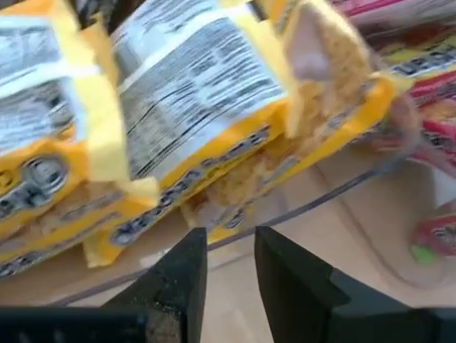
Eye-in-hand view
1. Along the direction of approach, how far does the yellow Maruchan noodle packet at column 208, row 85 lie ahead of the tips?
6.6 cm
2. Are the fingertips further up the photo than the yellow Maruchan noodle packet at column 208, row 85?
No
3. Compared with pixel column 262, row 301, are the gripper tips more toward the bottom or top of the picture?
Top
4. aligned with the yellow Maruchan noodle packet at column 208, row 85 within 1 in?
No
